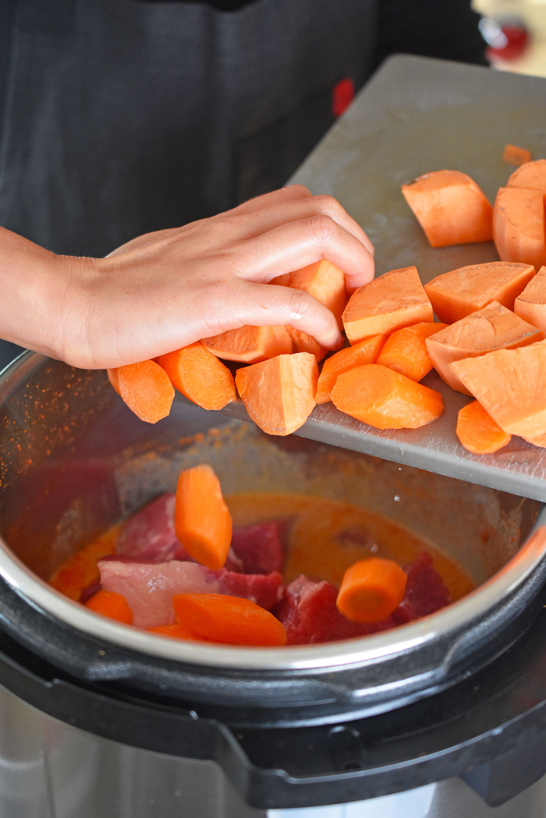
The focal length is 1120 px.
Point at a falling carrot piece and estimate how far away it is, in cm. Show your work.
Location: (228, 619)
Opposite edges: (173, 605), (285, 635)
Apparent size = √((285 − 173)² + (635 − 605)²) = 116 px
True size ≈ 4.8 cm
Depth = focal length × true size / apparent size = 1120 × 4.8 / 116 = 46.3 cm
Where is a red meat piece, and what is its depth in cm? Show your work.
Location: (178, 579)
Opposite edges: (101, 586), (278, 587)
Apparent size = √((278 − 101)² + (587 − 586)²) = 177 px
True size ≈ 8.5 cm
Depth = focal length × true size / apparent size = 1120 × 8.5 / 177 = 53.8 cm
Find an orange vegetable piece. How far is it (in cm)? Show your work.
Location: (386, 398)
Opposite edges: (334, 386), (442, 410)
Apparent size = √((442 − 334)² + (410 − 386)²) = 111 px
True size ≈ 4.7 cm
Depth = focal length × true size / apparent size = 1120 × 4.7 / 111 = 47.4 cm
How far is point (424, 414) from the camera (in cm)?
48.1
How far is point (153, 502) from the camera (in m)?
0.627
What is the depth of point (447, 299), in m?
0.514
